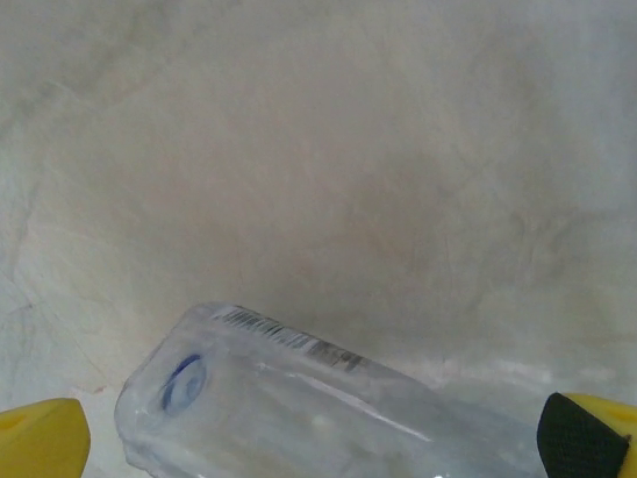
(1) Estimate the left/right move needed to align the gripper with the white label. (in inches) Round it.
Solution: left 1 in
